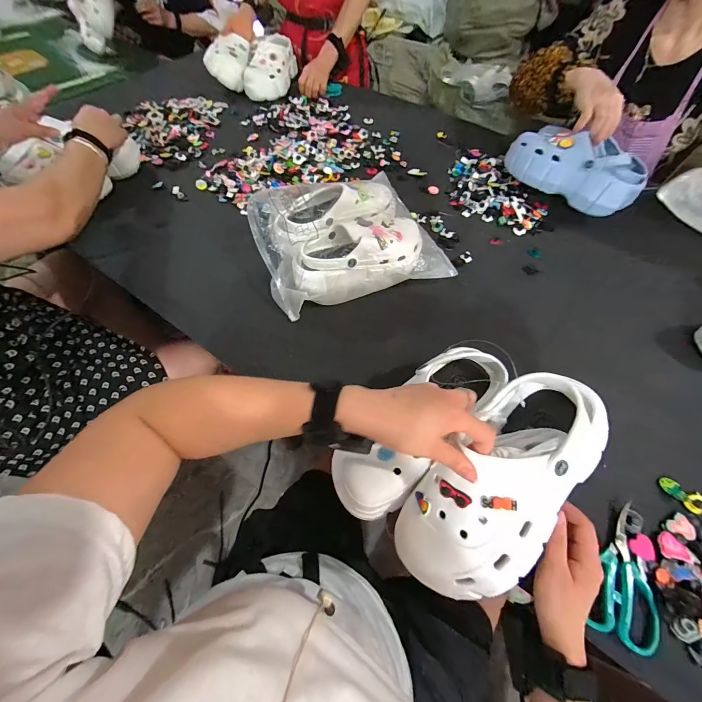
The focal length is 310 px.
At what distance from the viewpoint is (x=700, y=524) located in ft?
1.27

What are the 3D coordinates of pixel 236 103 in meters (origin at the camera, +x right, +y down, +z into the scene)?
(-0.358, -0.773, 0.972)

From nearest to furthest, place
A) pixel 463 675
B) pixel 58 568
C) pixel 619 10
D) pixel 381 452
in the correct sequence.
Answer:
pixel 58 568, pixel 381 452, pixel 463 675, pixel 619 10

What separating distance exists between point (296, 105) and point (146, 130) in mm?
418

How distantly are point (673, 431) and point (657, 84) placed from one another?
0.85 meters

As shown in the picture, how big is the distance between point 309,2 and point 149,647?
1423 mm

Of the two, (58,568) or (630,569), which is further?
(630,569)

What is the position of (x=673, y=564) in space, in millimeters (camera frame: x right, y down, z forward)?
(381, 252, 368)

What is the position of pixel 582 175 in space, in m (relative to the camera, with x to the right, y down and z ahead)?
(0.464, -0.353, 0.625)

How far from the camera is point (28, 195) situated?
0.44 meters

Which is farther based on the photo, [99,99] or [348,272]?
[99,99]

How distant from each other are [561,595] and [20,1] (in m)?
2.97

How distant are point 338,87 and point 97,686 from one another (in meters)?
1.37

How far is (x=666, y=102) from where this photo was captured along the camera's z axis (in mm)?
767

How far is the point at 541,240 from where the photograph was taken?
2.166ft

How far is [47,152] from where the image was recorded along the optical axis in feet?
2.14

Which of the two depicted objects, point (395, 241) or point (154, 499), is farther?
point (395, 241)

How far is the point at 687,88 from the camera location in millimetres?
741

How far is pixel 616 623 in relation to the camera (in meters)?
0.34

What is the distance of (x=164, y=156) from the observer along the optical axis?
0.80 metres

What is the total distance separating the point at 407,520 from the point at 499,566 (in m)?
0.09

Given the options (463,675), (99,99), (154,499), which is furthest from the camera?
(99,99)

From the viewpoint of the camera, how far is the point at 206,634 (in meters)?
0.22
